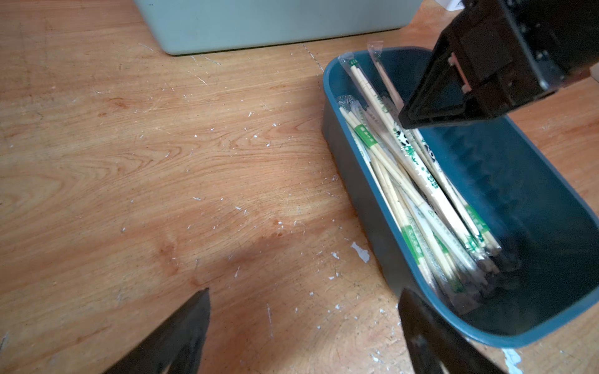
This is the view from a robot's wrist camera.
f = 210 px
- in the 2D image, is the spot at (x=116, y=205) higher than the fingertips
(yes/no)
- Yes.
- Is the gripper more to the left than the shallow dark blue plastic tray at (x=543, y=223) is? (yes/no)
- Yes.
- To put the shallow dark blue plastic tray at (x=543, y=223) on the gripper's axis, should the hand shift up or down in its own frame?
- Down.
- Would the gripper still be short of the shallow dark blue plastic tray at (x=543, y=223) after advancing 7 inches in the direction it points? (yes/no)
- No.
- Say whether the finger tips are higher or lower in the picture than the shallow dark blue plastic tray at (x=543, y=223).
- Lower.
